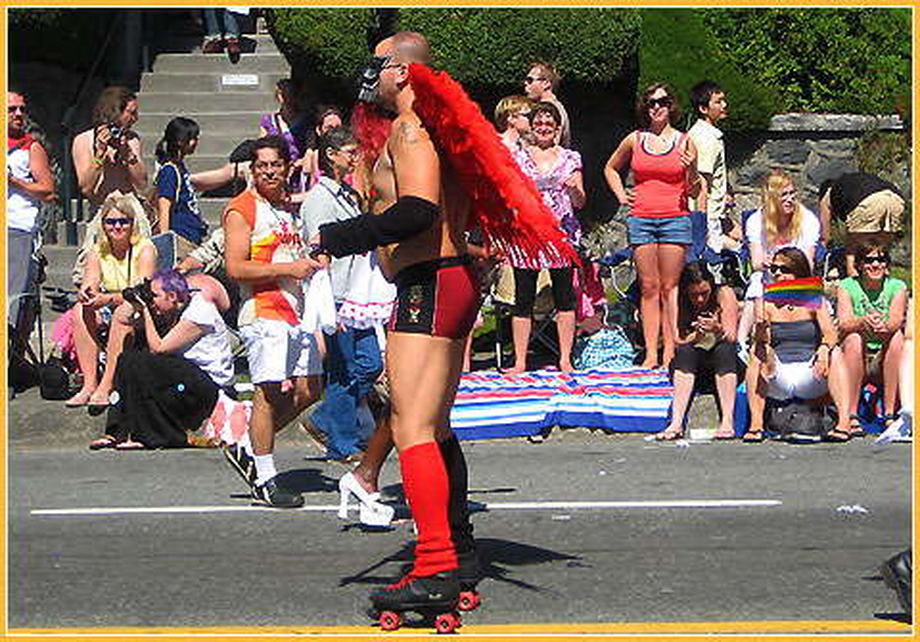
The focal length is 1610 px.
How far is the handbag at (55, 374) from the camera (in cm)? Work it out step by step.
Opposite edges: (51, 353), (51, 401)
True size ≈ 33.5 cm
Size in the image = 401 - 353 = 48 px
Depth = focal length × true size / size in the image = 1610 × 33.5 / 48 = 1123.6 cm
